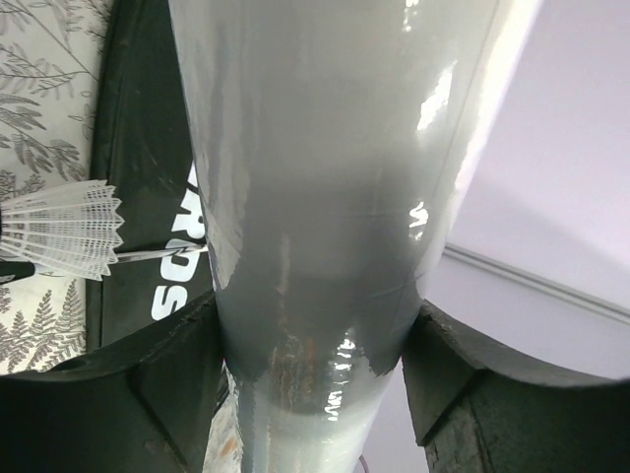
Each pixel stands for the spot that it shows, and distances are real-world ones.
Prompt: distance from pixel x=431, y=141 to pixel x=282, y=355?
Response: 7 cm.

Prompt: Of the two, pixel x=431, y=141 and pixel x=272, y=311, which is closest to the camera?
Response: Pixel x=431, y=141.

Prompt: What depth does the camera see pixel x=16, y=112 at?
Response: 21 cm.

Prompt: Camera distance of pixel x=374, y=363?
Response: 11 cm.

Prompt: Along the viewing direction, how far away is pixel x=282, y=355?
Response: 11 cm.

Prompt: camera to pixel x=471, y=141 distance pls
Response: 7 cm.

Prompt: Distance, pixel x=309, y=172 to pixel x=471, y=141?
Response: 3 cm.

